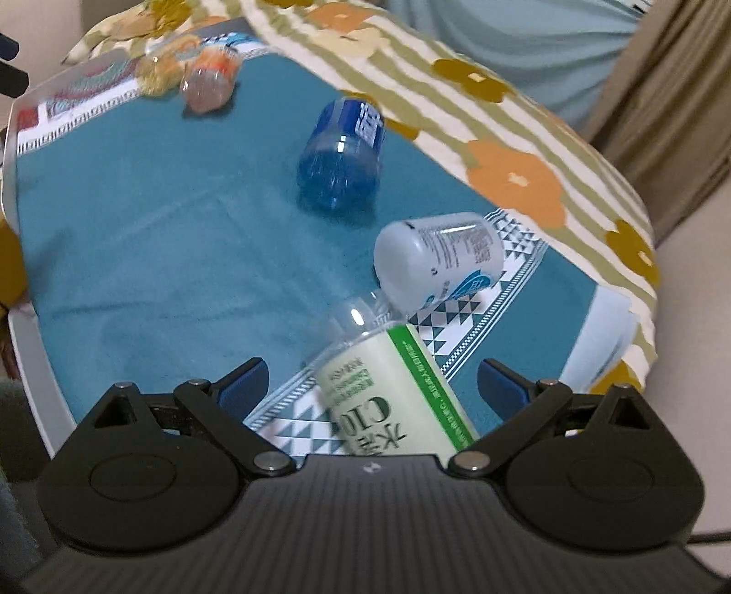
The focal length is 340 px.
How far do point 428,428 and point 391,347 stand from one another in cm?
4.2

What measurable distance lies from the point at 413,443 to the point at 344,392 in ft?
0.134

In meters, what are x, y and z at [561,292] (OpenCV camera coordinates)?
(0.187, 0.012, 0.296)

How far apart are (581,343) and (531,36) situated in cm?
144.3

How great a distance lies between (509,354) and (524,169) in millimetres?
640

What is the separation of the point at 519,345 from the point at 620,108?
4.330 ft

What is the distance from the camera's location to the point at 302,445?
0.180 m

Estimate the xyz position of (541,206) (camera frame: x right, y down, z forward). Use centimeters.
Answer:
(37.8, -16.4, 67.5)

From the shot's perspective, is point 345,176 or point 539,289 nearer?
point 345,176

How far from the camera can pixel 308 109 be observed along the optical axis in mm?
348

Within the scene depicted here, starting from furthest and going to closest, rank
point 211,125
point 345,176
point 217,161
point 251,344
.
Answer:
point 211,125
point 217,161
point 345,176
point 251,344

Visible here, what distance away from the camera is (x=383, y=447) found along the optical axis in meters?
0.141

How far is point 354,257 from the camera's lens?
25.9cm

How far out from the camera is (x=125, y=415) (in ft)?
0.231

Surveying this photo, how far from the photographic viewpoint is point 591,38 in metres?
0.884

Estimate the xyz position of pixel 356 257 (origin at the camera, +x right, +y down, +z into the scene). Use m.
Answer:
(-0.011, -0.017, 0.258)

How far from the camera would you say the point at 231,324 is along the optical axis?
0.209m

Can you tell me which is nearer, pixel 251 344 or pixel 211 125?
pixel 251 344

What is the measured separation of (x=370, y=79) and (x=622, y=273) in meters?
0.787

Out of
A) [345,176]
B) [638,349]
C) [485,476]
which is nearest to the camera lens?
[485,476]

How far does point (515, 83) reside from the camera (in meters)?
1.251

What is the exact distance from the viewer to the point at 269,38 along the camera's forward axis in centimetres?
84.4

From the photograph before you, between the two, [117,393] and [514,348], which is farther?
[514,348]
